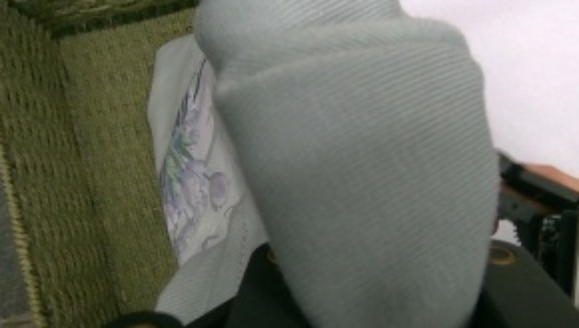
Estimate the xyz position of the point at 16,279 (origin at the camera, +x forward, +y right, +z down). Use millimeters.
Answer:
(1117, -671, 284)

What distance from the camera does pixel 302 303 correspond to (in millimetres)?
66

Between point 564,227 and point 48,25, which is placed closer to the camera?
point 564,227

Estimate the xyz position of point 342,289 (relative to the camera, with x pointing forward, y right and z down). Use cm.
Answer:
(6.4, 0.8, 1.9)

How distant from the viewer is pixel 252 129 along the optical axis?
0.064m

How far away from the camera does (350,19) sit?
0.070m

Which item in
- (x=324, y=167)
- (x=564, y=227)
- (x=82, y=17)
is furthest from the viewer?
(x=82, y=17)

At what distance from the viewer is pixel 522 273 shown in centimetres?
7.1

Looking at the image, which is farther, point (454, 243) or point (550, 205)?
point (550, 205)

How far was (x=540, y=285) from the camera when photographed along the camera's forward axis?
0.220 ft

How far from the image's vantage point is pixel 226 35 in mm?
68

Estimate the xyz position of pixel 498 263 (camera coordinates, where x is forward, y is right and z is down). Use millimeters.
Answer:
(75, 37, 18)

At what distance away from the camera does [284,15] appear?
0.222 feet

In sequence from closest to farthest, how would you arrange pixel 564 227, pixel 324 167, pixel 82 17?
pixel 324 167 < pixel 564 227 < pixel 82 17

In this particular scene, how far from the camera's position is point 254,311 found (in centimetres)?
6.9

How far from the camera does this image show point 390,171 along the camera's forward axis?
0.061m

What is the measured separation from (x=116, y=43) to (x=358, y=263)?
407 mm

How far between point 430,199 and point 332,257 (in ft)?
0.055

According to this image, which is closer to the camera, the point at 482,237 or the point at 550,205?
the point at 482,237

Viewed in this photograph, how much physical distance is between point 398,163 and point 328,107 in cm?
1.3

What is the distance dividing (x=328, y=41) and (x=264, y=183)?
23mm

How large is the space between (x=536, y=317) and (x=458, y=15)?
408 millimetres

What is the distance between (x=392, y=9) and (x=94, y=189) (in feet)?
1.280
